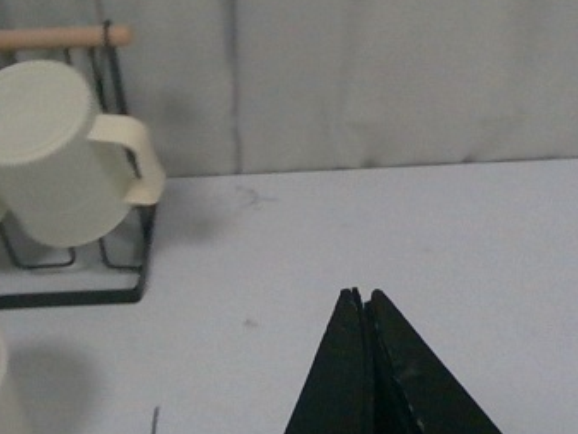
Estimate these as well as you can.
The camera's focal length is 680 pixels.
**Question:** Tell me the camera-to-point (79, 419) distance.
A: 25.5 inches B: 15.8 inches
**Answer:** B

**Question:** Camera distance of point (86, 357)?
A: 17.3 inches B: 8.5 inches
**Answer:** A

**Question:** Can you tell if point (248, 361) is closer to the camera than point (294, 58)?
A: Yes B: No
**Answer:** A

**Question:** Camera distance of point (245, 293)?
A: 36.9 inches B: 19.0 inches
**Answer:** B

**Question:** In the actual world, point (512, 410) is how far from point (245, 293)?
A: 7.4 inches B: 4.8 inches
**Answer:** A

